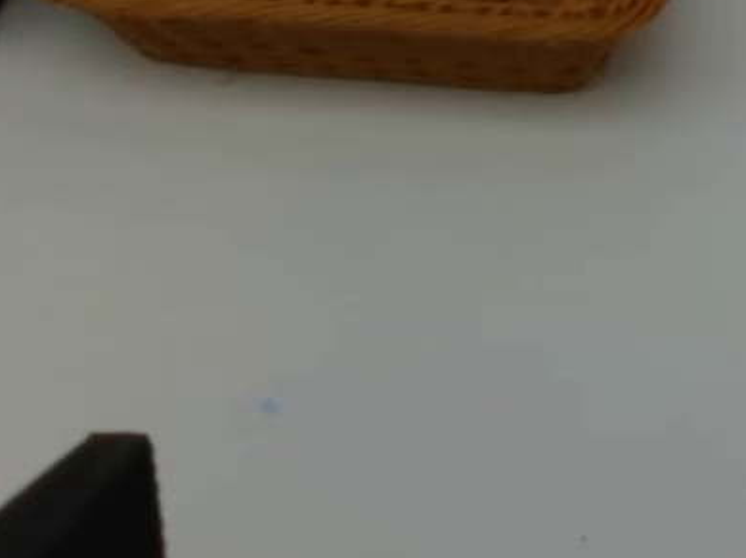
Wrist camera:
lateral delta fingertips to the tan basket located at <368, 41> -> The left/right gap between the gripper fingers and the tan basket located at <368, 41> measures 0.056 m left.
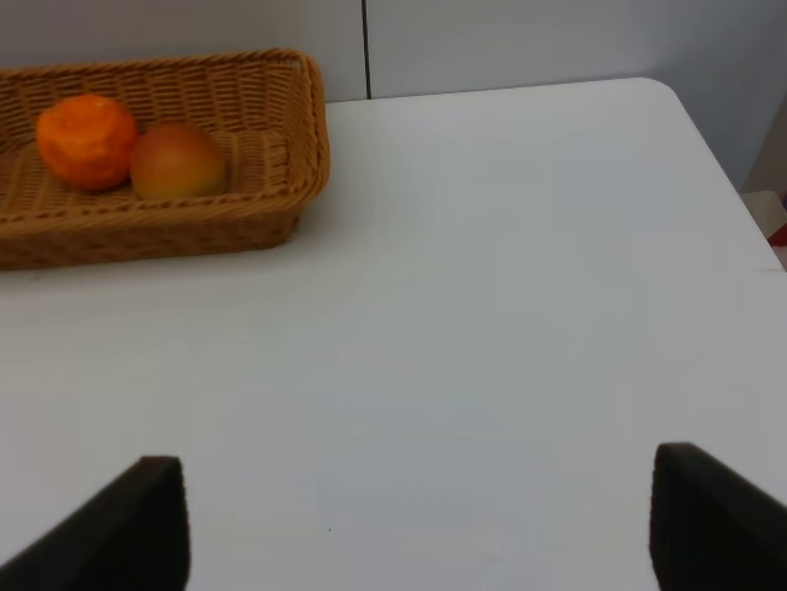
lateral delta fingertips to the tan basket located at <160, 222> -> The left/right gap between the gripper fingers and the tan basket located at <160, 222> measures 0.155 m left.
